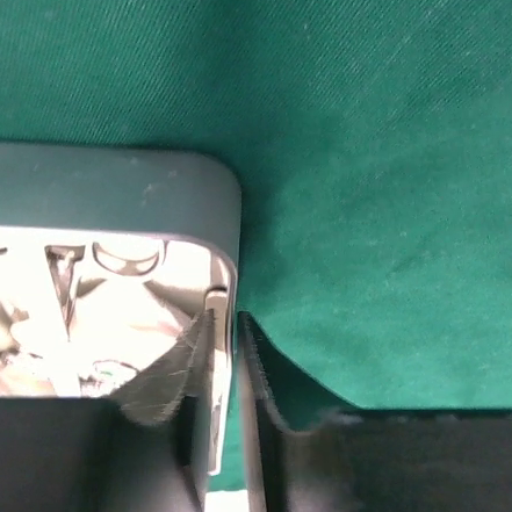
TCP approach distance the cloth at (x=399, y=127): 0.9 cm
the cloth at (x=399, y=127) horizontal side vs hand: right
